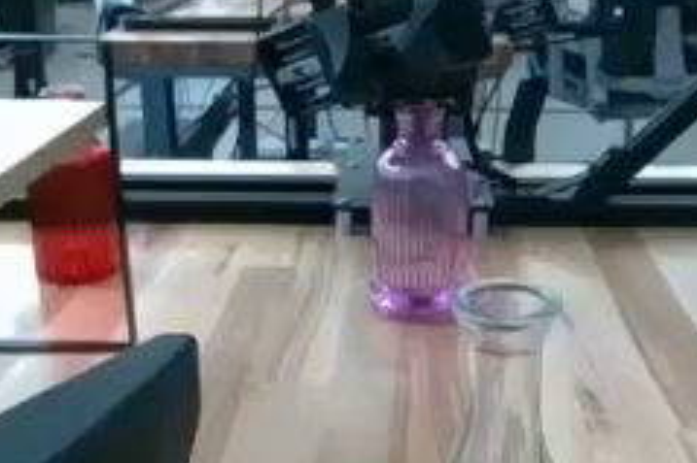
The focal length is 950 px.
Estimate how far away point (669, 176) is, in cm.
81.3
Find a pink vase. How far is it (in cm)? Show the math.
Location: (418, 193)
Opposite edges: (421, 103), (421, 318)
Size in pixels = 318 - 103 = 215 px
Real size ~ 13.4 cm
Distance from the camera = focal length * real size / size in pixels = 950 * 13.4 / 215 = 59.2 cm
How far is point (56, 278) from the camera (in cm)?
64.0
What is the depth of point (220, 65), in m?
1.727
